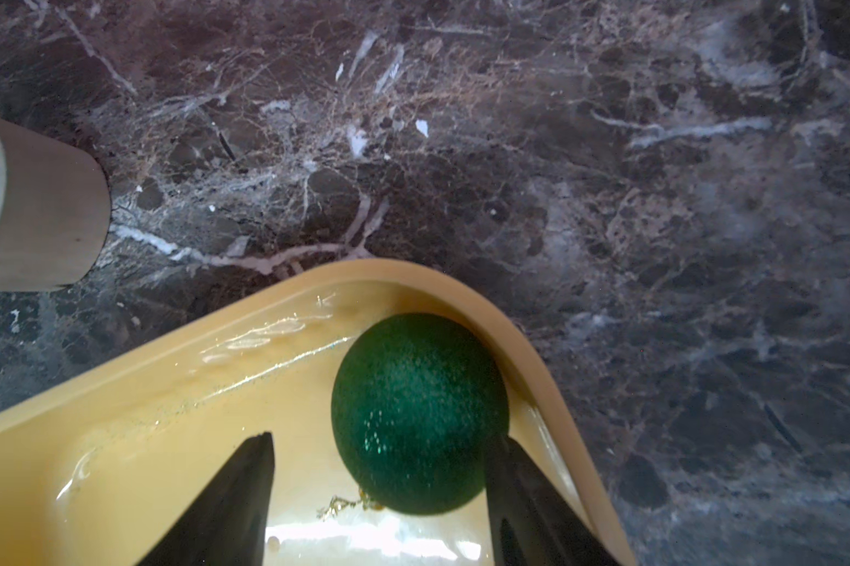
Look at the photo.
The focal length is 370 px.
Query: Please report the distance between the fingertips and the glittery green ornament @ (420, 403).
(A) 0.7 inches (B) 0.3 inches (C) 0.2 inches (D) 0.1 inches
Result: (A) 0.7 inches
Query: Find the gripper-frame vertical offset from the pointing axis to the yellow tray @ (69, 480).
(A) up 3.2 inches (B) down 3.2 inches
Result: (B) down 3.2 inches
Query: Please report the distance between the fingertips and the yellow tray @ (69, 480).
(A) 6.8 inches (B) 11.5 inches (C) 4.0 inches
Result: (A) 6.8 inches
